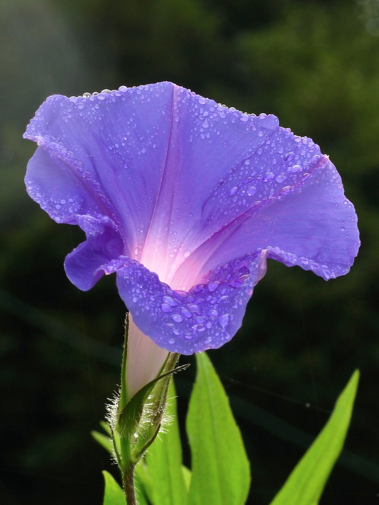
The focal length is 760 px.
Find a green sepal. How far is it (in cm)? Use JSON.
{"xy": [154, 409], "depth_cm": 13.6}
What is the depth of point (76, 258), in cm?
12.0
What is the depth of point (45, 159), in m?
0.131
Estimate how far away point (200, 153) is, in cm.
14.6
